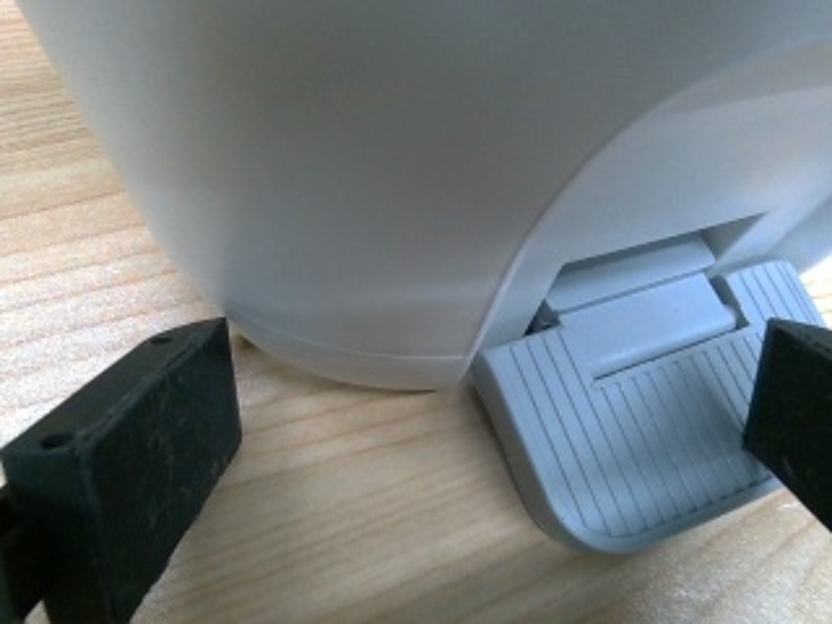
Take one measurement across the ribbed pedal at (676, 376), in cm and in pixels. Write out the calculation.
Actual span ≈ 6.2 cm
Edge pixels: (505, 451), (817, 315)
Span in pixels = sqrt((817 - 505)^2 + (451 - 315)^2) = 340 px
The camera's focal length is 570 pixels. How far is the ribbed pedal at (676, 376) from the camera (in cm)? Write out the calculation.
Distance = focal length * actual span / span in pixels = 570 * 6.2 / 340 = 10.4 cm
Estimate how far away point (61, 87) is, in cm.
13.7
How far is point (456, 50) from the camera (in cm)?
4.5
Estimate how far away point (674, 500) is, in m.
0.094
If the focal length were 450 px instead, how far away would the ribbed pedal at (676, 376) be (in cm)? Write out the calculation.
Distance = focal length * actual span / span in pixels = 450 * 6.2 / 340 = 8.2 cm
